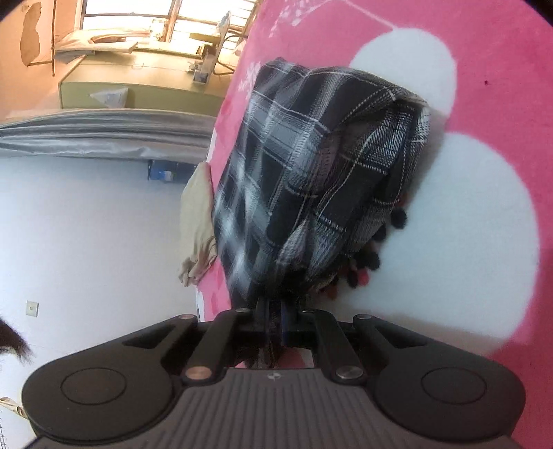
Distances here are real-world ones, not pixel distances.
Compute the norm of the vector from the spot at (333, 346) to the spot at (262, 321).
approx. 3.5 cm
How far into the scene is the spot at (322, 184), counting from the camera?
approx. 11.0 cm
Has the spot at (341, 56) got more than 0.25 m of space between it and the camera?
no
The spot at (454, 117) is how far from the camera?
approx. 8.7 cm
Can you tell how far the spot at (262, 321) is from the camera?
approx. 9.8 cm
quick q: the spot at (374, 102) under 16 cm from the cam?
yes
